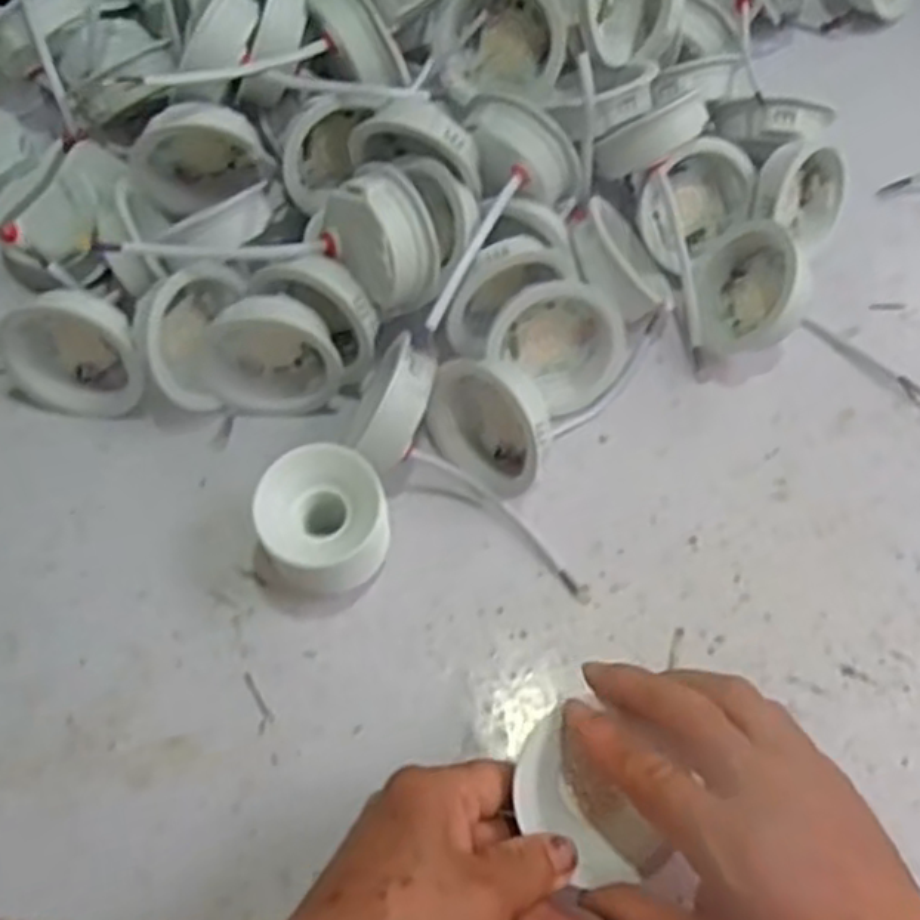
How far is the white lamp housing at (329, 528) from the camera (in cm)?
45.4
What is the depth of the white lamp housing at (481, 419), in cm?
46.9
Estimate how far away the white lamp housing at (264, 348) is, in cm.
49.0
